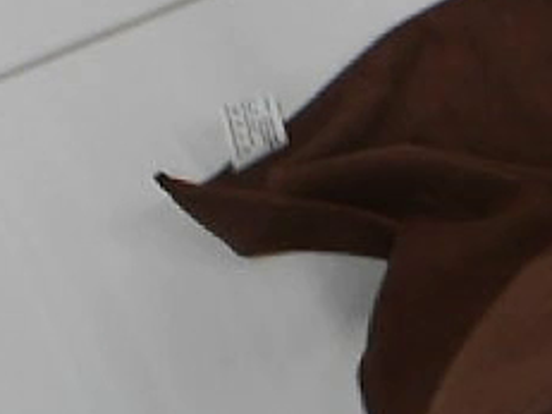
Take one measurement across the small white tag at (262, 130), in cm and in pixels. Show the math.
Actual size ~ 2.6 cm
Edge pixels: (227, 137), (284, 127)
Size in the image = sqrt((284 - 227)**2 + (137 - 127)**2) = 58 px
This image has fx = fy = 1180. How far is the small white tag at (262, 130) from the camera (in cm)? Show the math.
Depth = focal length * actual size / size in the image = 1180 * 2.6 / 58 = 52.9 cm
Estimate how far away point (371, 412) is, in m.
0.49
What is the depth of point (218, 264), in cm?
51.9
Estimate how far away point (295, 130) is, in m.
0.53
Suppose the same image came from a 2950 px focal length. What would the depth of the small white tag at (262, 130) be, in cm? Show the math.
Depth = focal length * actual size / size in the image = 2950 * 2.6 / 58 = 132.2 cm
